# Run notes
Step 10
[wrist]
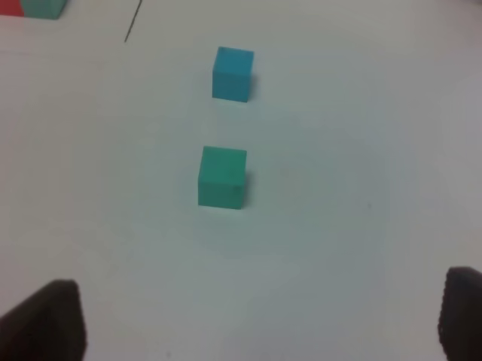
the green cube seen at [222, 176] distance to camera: 39.7 centimeters
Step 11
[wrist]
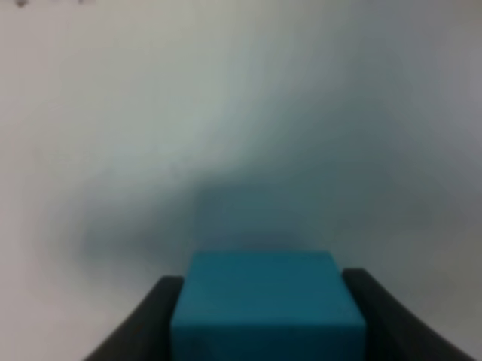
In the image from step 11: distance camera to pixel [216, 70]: 13.3 centimeters
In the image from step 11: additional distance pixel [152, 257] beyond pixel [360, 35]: 2.0 centimeters
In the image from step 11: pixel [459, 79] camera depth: 12.9 centimeters
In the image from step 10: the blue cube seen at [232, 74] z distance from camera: 48.2 centimeters
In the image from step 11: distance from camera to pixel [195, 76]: 13.5 centimeters
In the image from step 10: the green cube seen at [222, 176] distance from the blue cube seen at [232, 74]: 13.8 centimeters
